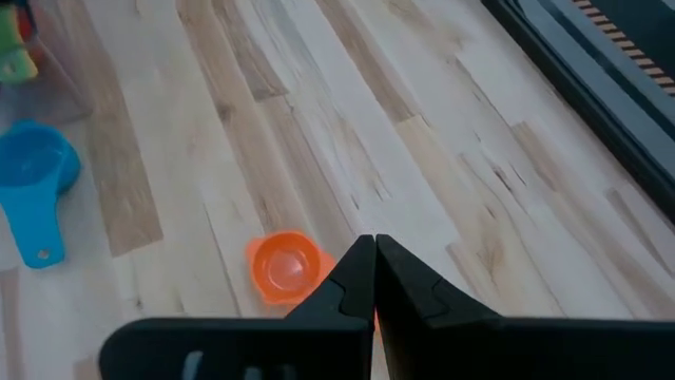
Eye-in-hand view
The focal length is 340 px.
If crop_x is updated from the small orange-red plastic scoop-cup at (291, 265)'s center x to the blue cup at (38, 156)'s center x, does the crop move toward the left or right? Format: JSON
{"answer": "left"}
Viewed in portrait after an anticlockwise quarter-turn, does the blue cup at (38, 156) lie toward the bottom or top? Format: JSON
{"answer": "bottom"}
